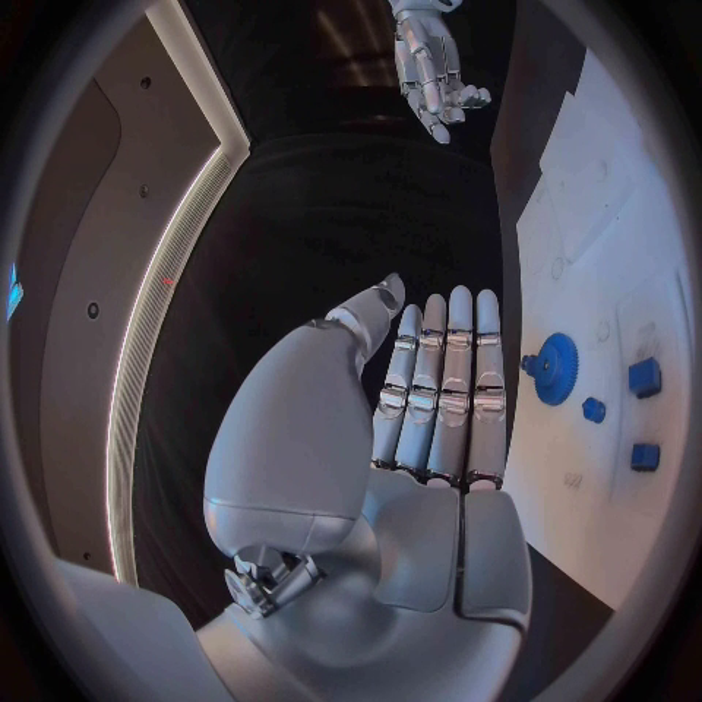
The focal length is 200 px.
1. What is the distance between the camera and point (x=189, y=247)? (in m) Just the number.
0.964
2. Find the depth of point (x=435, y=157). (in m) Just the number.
0.701
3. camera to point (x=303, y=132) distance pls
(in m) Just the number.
0.995
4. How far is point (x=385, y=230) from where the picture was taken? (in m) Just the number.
0.672
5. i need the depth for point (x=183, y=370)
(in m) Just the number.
0.756
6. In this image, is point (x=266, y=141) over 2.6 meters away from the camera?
no
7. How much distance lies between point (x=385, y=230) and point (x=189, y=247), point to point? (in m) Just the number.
1.237
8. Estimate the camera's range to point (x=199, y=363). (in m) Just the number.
0.739
